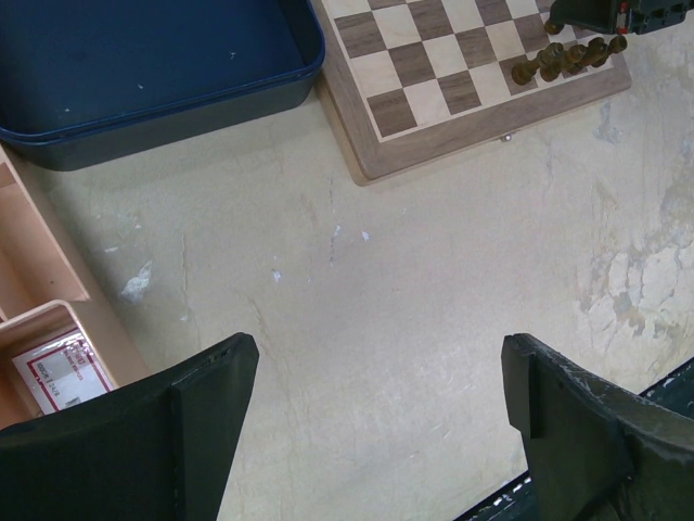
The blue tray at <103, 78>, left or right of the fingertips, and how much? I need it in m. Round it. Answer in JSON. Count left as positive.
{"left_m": 0.18}
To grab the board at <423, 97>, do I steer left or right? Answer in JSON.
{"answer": "right"}
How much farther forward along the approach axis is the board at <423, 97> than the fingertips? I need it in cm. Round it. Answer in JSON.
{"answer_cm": 25}
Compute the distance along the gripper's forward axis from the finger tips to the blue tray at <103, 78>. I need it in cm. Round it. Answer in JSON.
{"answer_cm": 20}
